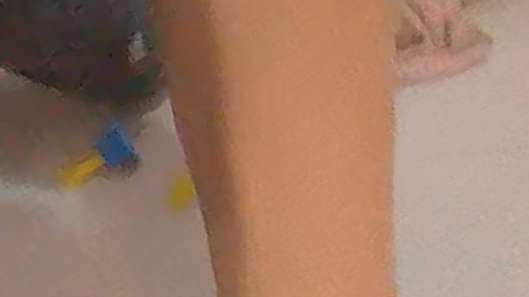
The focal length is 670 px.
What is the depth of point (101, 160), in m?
0.45
